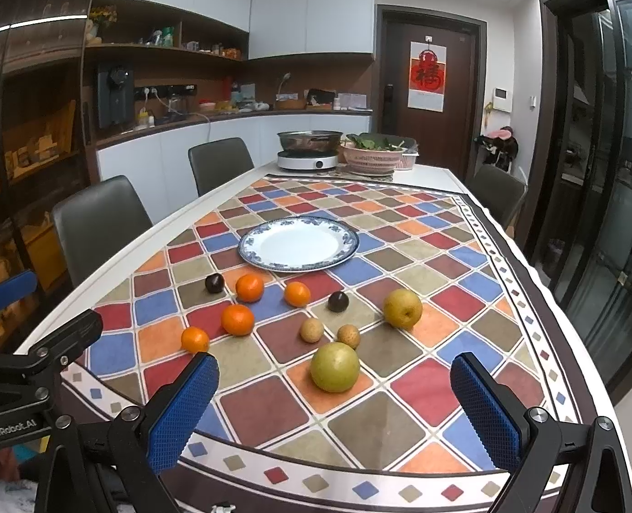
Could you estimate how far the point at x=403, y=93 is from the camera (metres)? 2.157 metres
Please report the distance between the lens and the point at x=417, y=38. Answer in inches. 73.0 inches
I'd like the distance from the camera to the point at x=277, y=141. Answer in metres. 2.166 metres
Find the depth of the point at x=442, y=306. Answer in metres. 0.363 metres
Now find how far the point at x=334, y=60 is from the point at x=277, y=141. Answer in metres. 0.860 metres
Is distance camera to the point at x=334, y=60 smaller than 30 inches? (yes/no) no
